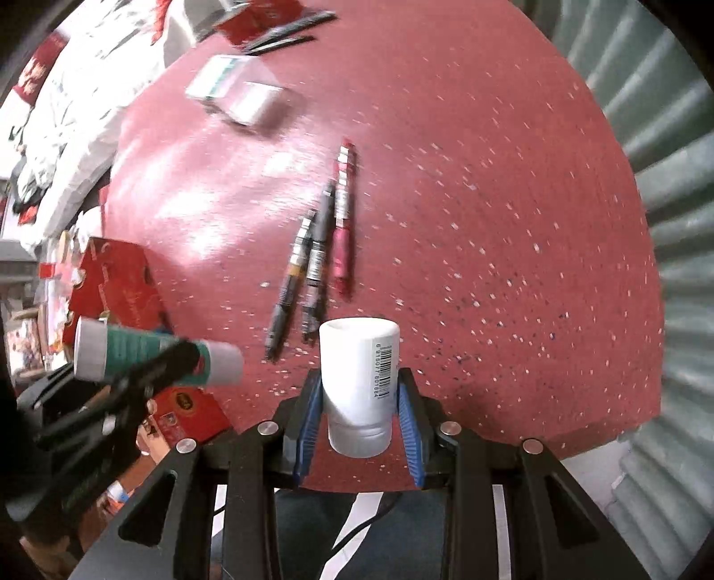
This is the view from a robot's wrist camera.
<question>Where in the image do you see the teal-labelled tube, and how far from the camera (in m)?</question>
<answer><156, 355>, 0.12 metres</answer>
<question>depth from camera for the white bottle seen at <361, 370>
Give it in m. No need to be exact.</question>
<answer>0.11 metres</answer>
